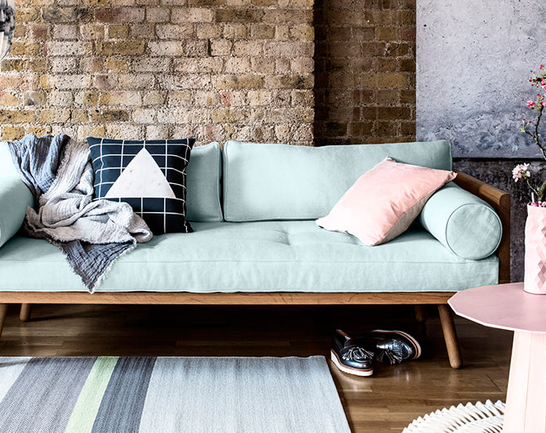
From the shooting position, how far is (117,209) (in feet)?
9.82

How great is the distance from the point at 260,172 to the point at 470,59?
1405 mm

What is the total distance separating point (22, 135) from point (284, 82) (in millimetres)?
1354

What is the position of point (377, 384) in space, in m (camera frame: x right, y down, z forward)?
(0.37, 0.60, 2.77)

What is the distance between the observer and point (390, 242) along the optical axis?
9.57 feet

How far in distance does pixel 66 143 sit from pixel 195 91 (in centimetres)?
74

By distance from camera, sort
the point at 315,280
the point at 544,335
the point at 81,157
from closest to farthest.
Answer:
1. the point at 544,335
2. the point at 315,280
3. the point at 81,157

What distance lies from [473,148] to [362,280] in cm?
161

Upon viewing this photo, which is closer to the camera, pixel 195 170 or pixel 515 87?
pixel 195 170

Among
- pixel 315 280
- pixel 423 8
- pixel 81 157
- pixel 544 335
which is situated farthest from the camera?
pixel 423 8

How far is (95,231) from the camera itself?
290 cm

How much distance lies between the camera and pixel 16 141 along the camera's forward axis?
11.1 feet

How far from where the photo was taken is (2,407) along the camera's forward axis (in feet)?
8.17

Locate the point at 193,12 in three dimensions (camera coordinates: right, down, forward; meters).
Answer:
(-0.40, -1.02, 3.69)

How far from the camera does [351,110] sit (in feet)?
13.2

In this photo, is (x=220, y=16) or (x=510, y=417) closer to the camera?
(x=510, y=417)

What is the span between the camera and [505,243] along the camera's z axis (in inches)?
112

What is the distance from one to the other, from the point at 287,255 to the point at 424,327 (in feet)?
3.14

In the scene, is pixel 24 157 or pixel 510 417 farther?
pixel 24 157

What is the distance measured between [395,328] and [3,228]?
1.74 metres

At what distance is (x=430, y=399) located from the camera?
265 cm

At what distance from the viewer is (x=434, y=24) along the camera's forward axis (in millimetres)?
3973

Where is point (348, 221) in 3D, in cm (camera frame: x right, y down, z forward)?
(30, 2, 300)
